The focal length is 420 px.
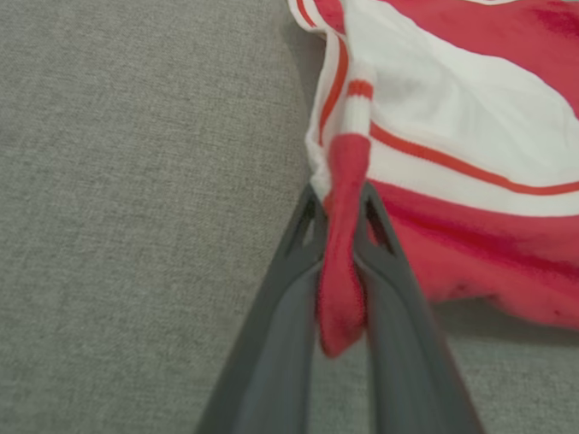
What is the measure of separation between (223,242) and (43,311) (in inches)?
2.11

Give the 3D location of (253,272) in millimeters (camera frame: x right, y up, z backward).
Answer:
(-11, -18, -138)

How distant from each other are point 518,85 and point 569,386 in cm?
12.4

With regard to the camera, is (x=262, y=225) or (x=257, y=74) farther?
(x=257, y=74)

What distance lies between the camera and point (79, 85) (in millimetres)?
162

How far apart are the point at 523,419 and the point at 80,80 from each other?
200 millimetres

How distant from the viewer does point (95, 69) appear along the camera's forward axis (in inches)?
6.60

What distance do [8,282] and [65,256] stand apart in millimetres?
16

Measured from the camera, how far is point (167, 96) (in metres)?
0.166

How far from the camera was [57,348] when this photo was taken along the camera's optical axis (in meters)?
0.121

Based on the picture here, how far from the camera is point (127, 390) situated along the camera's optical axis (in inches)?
4.72

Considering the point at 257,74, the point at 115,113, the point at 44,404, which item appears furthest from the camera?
the point at 257,74

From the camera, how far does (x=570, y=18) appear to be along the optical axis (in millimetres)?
249

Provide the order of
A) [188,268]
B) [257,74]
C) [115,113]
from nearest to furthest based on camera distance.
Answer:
[188,268] → [115,113] → [257,74]

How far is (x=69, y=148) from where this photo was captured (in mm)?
148

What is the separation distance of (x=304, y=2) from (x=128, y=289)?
14.9cm

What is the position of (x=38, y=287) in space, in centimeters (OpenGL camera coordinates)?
(-7.2, -2.0, -12.7)

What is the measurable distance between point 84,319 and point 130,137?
65mm

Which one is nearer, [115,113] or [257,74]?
[115,113]

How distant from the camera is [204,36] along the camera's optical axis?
19.0cm

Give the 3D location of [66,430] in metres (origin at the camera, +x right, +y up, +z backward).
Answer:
(-0.056, -0.054, -0.114)

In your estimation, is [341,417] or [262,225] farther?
[262,225]

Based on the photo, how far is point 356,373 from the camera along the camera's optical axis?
127 millimetres
